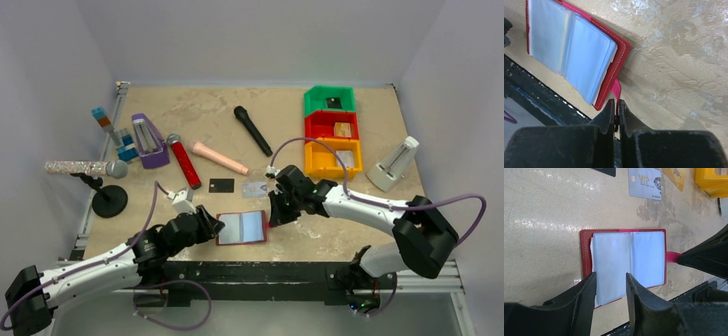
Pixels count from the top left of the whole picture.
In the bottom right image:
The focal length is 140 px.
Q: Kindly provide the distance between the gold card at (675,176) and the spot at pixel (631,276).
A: Straight line: 0.271 meters.
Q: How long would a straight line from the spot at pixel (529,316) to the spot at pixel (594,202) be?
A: Looks like 0.158 meters.
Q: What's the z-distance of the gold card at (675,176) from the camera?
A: Roughly 0.291 meters from the viewpoint.
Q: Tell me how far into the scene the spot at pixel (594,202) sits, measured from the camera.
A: 0.173 meters, roughly.
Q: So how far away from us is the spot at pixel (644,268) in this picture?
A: Depth: 0.226 meters.
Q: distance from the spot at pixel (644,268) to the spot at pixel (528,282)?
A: That's roughly 0.161 meters.
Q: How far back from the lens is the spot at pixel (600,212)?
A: That's 0.179 meters.
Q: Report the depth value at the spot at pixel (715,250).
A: Looks like 0.207 meters.
